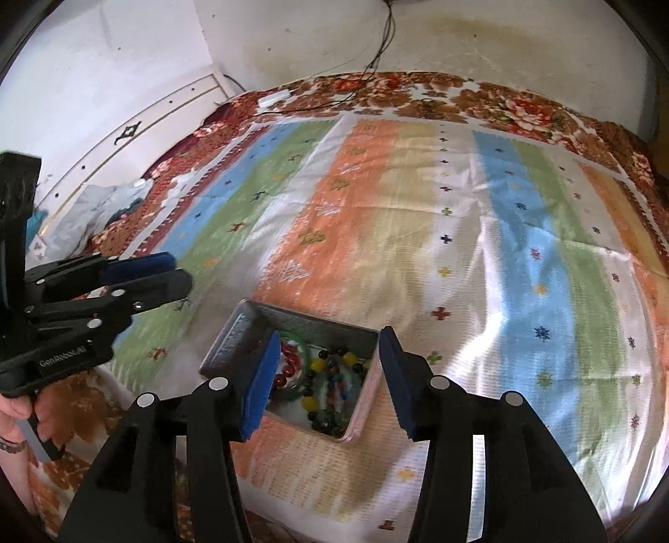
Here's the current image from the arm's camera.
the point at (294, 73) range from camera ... 89 cm.
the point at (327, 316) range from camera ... 29 cm.
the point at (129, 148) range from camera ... 67 cm.
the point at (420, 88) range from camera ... 71 cm.
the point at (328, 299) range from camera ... 30 cm.
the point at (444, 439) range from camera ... 5 cm.
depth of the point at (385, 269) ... 32 cm.
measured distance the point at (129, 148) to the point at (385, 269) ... 104 cm.
